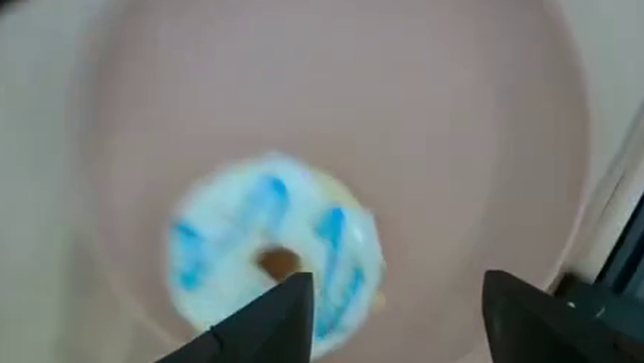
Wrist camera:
What's the difference between how far point (229, 293) is and how far point (571, 316) is from the camera? Round it. -> 0.13 meters
Looking at this photo, what's the depth of point (261, 141)? Round it. -> 0.21 meters
How far off is point (10, 287) from whoever took this picture? Round it. -> 0.23 meters
Work out how far point (88, 109) is from the camera's viewpoint. Round it. -> 0.21 meters
Distance of point (567, 133) relative to point (76, 204)? Round it. -> 0.21 meters
Tell which is farther away: point (76, 204) or point (567, 133). -> Point (76, 204)
